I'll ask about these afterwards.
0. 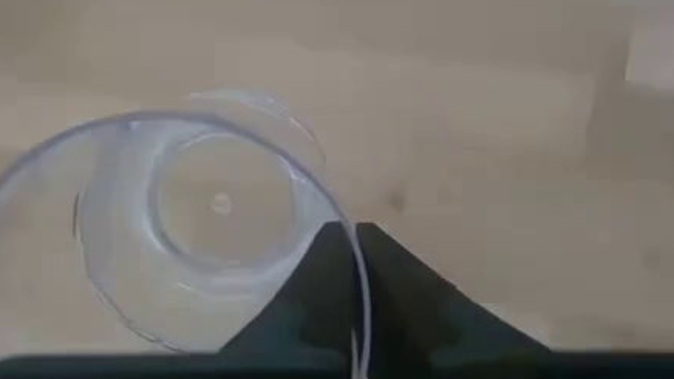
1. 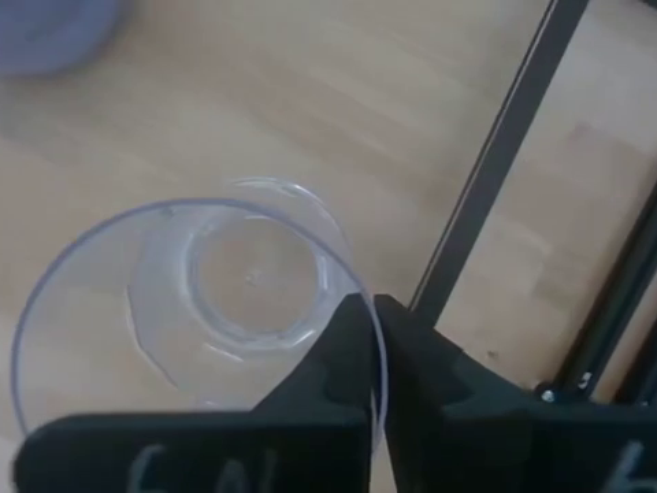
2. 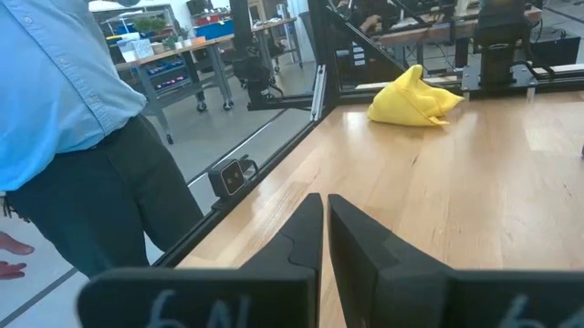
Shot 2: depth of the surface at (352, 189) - 0.423 meters
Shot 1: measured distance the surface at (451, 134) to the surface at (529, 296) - 0.147 meters
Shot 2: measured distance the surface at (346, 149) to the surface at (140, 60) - 3.511 meters
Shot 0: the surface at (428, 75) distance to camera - 0.308 meters
